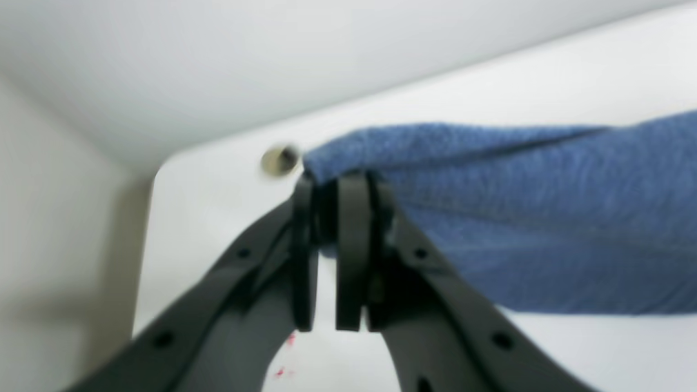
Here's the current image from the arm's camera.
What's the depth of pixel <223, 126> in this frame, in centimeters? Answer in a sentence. The camera is separated from pixel <223, 126> by 63.2 cm.
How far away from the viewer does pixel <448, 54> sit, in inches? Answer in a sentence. The depth of pixel <448, 54> is 22.5 in.
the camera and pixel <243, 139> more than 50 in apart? nope
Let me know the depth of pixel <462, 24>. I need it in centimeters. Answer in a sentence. Looking through the camera, pixel <462, 24> is about 53.4 cm away.
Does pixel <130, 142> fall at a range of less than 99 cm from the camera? yep
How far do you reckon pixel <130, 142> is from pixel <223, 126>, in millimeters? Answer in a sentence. Pixel <130, 142> and pixel <223, 126> are 165 mm apart.
